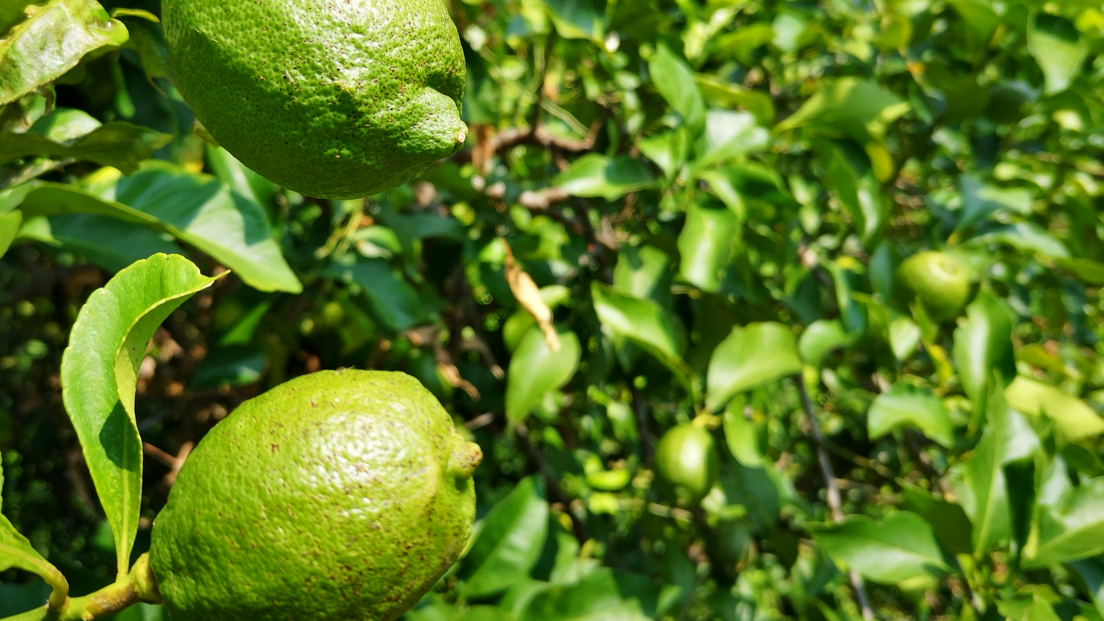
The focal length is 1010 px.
I need to know which is nearer the camera, the citrus leaf at <114, 378> or the thin twig at <832, 486>. Reply in plain English. Should be the citrus leaf.
Judging from the image, how far is the green lemon at <316, 512> from the thin twig at <832, 486>? Reply in plain English. Somewhere around 0.433m.
